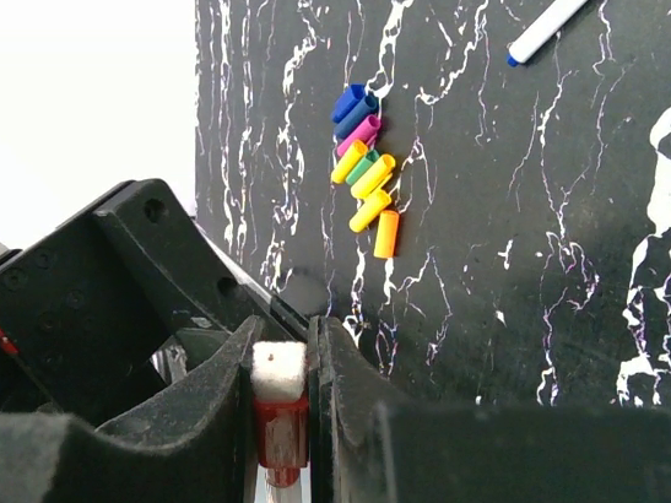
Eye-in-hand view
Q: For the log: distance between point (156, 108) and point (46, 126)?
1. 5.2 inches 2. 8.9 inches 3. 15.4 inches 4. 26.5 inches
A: 1. 5.2 inches
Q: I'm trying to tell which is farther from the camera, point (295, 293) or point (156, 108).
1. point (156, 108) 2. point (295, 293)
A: 1. point (156, 108)
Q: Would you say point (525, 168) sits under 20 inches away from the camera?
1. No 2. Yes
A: 2. Yes
